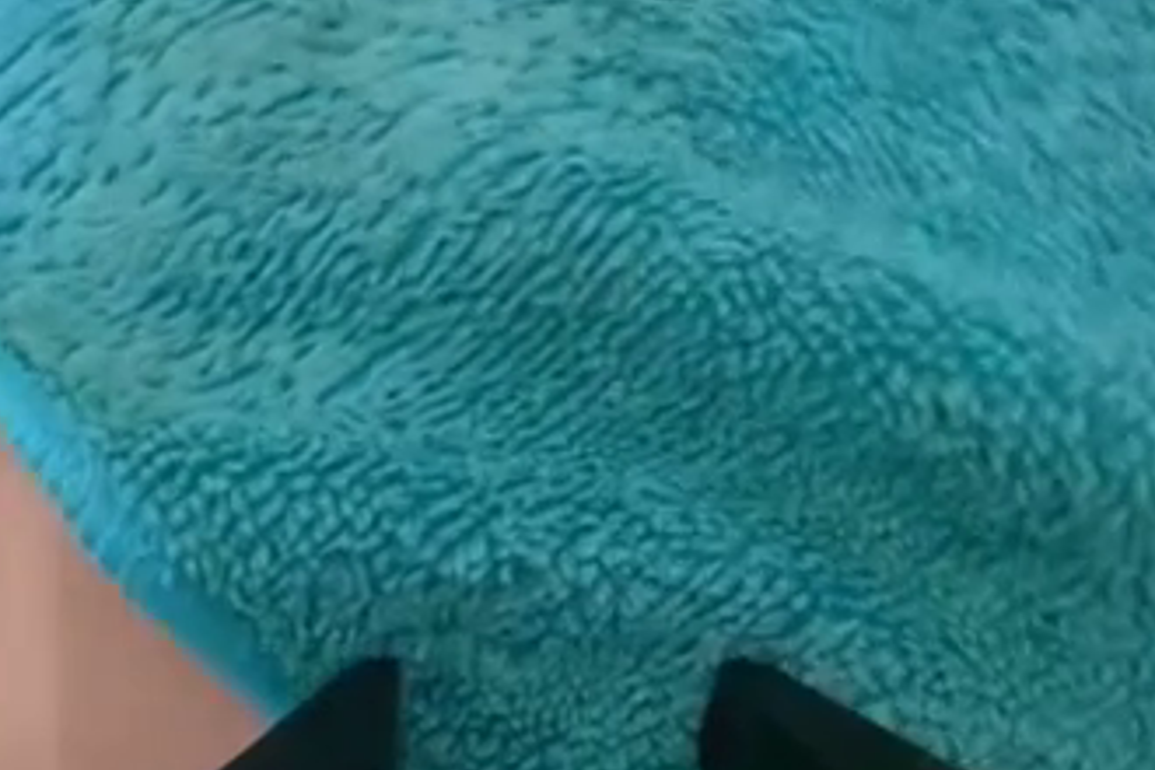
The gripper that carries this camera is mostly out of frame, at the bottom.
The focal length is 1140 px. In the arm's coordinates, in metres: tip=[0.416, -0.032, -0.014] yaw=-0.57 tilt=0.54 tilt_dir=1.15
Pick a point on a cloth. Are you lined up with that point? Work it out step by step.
Cloth: pixel (544, 743)
Where the gripper would land: (562, 743)
Gap right in the image ≈ -0.002 m
Gap up in the image ≈ 0.000 m
Image right, in the arm's axes = (cos(yaw), sin(yaw)) = (cos(-0.57), sin(-0.57)) = (0.842, -0.540)
Image up, in the arm's axes = (-sin(yaw), cos(yaw)) = (0.540, 0.842)
Move = gap right · image right + gap up · image up = -0.002 · (0.842, -0.540) + 0.000 · (0.540, 0.842) = (-0.002, 0.001) m
Goal = tip + move = (0.416, -0.032) + (-0.002, 0.001) = (0.414, -0.031) m
Distance to move = √((-0.002)² + 0.001²) = 0.002 m
Lined up (within 0.02 m)? 0.002 < 0.02, so yes
